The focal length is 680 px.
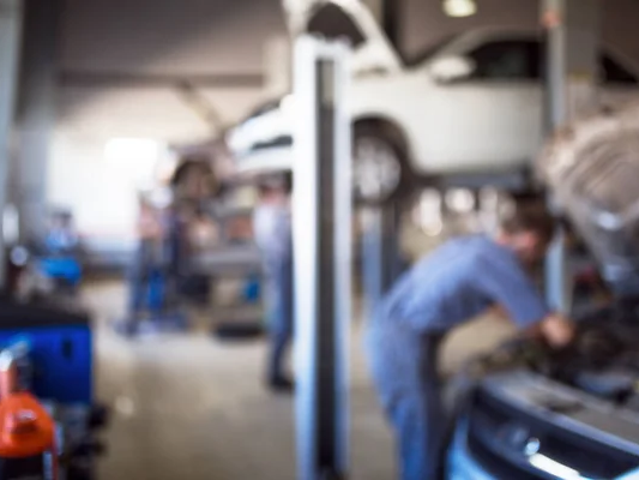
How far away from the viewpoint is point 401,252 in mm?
5782

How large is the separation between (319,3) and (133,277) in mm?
5014

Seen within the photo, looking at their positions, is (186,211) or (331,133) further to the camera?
(186,211)

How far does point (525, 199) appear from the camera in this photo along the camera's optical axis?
3096 mm

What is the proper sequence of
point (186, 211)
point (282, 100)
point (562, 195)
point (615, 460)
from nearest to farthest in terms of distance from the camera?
point (615, 460) → point (562, 195) → point (282, 100) → point (186, 211)

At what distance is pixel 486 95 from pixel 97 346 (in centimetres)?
406

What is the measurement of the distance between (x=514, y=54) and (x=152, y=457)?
361cm

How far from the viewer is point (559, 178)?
281 centimetres

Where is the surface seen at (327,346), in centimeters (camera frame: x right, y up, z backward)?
(3, -38, -240)

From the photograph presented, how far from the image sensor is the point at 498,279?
2.22 meters

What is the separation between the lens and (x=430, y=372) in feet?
8.07

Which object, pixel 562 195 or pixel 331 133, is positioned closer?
pixel 331 133

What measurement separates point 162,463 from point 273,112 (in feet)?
7.66

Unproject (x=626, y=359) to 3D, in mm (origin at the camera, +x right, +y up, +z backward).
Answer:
(1039, -404, -2319)

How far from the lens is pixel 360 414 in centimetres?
423

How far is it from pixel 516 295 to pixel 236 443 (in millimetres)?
2066

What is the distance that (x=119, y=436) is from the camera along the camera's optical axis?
3792mm

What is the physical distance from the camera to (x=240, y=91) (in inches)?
395

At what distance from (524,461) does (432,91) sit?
148 inches

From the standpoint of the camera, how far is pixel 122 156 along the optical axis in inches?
459

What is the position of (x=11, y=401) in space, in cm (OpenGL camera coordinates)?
(-66, -34, -143)

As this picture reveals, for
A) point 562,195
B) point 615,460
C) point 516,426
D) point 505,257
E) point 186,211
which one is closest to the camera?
point 615,460
